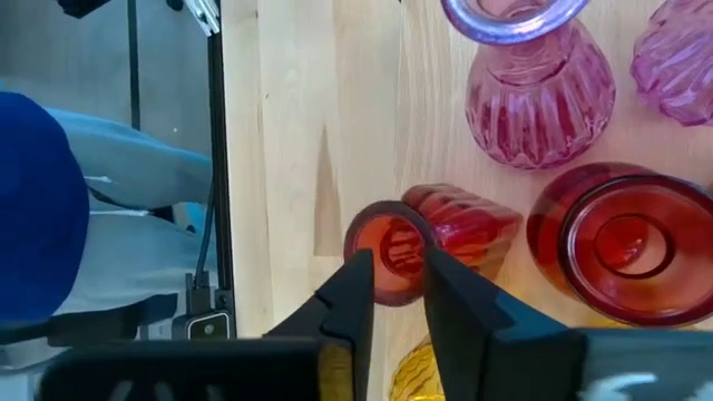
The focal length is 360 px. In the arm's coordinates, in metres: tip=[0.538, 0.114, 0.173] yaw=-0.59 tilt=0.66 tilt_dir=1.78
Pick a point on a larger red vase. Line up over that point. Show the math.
Larger red vase: at (626, 244)
Spot straight below the gripper: (412, 260)
Error right in the image ≈ 0.061 m
Error up in the image ≈ 0.006 m
Image right, in the arm's axes = (cos(yaw), sin(yaw)) = (cos(-0.59), sin(-0.59)) = (0.831, -0.556)
Image up, in the arm's axes = (-sin(yaw), cos(yaw)) = (0.556, 0.831)
Move = error right * image right + error up * image up = 0.061 * (0.831, -0.556) + 0.006 * (0.556, 0.831) = (0.054, -0.029) m
Target = tip + move = (0.538, 0.114) + (0.054, -0.029) = (0.592, 0.085) m
Distance to move = sqrt(0.054^2 + (-0.029)^2) = 0.061 m
Lined up to begin with (within 0.02 m)? 0.061 >= 0.02, so no
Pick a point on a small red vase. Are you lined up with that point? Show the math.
Small red vase: at (429, 236)
Spot straight below the gripper: (412, 260)
Error right in the image ≈ 0.006 m
Error up in the image ≈ 0.008 m
Image right, in the arm's axes = (cos(yaw), sin(yaw)) = (cos(-0.59), sin(-0.59)) = (0.831, -0.556)
Image up, in the arm's axes = (-sin(yaw), cos(yaw)) = (0.556, 0.831)
Move = error right * image right + error up * image up = 0.006 * (0.831, -0.556) + 0.008 * (0.556, 0.831) = (0.009, 0.003) m
Target = tip + move = (0.538, 0.114) + (0.009, 0.003) = (0.547, 0.117) m
Distance to move = sqrt(0.009^2 + 0.003^2) = 0.009 m
Lined up (within 0.02 m)? 0.009 < 0.02, so yes
